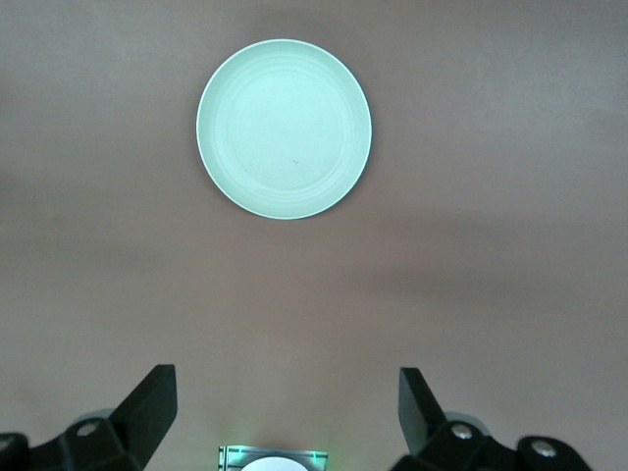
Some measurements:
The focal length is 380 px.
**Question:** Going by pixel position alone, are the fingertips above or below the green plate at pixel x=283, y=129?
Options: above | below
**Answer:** below

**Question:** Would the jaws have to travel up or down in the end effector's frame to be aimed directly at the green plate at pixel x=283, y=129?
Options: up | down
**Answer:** up

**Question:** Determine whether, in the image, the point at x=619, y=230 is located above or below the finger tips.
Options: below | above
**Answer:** above

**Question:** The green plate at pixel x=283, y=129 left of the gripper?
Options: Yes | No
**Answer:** Yes

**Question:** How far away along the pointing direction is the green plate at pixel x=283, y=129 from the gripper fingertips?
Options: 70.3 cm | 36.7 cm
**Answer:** 36.7 cm

